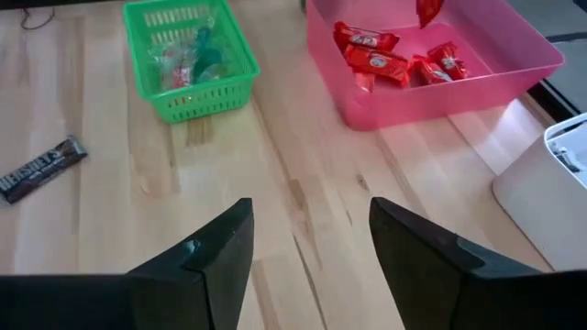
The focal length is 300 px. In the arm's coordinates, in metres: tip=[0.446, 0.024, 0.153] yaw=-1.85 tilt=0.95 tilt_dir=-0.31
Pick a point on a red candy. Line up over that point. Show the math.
Red candy: pixel (443, 54)
Spot straight below the gripper: (298, 294)
Offset right in the image ~ 0.192 m
Offset up in the image ~ 0.287 m
Image right, in the arm's axes = (cos(yaw), sin(yaw)) = (cos(-1.85), sin(-1.85)) = (-0.276, -0.961)
Image up, in the arm's axes = (-sin(yaw), cos(yaw)) = (0.961, -0.276)
Move = offset right * image right + offset up * image up = 0.192 * (-0.276, -0.961) + 0.287 * (0.961, -0.276) = (0.223, -0.264) m
New position = tip + move = (0.446, 0.024) + (0.223, -0.264) = (0.669, -0.240) m
Length of the move = sqrt(0.223**2 + (-0.264)**2) = 0.346 m
Lined up before moving (within 0.02 m)? 0.346 >= 0.02, so no
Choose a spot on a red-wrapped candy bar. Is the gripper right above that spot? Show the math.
Red-wrapped candy bar: pixel (386, 64)
Spot straight below the gripper: (298, 294)
Offset right in the image ~ 0.112 m
Offset up in the image ~ 0.260 m
Image right, in the arm's axes = (cos(yaw), sin(yaw)) = (cos(-1.85), sin(-1.85)) = (-0.276, -0.961)
Image up, in the arm's axes = (-sin(yaw), cos(yaw)) = (0.961, -0.276)
Move = offset right * image right + offset up * image up = 0.112 * (-0.276, -0.961) + 0.260 * (0.961, -0.276) = (0.219, -0.179) m
New position = tip + move = (0.446, 0.024) + (0.219, -0.179) = (0.665, -0.155) m
Length of the move = sqrt(0.219**2 + (-0.179)**2) = 0.283 m
Lined up (within 0.02 m)? 0.283 >= 0.02, so no
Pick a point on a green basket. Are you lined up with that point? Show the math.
Green basket: pixel (161, 21)
Spot straight below the gripper: (298, 294)
Offset right in the image ~ -0.161 m
Offset up in the image ~ 0.290 m
Image right, in the arm's axes = (cos(yaw), sin(yaw)) = (cos(-1.85), sin(-1.85)) = (-0.276, -0.961)
Image up, in the arm's axes = (-sin(yaw), cos(yaw)) = (0.961, -0.276)
Move = offset right * image right + offset up * image up = -0.161 * (-0.276, -0.961) + 0.290 * (0.961, -0.276) = (0.323, 0.075) m
New position = tip + move = (0.446, 0.024) + (0.323, 0.075) = (0.769, 0.099) m
Length of the move = sqrt(0.323**2 + 0.075**2) = 0.332 m
Lined up (within 0.02 m)? 0.332 >= 0.02, so no
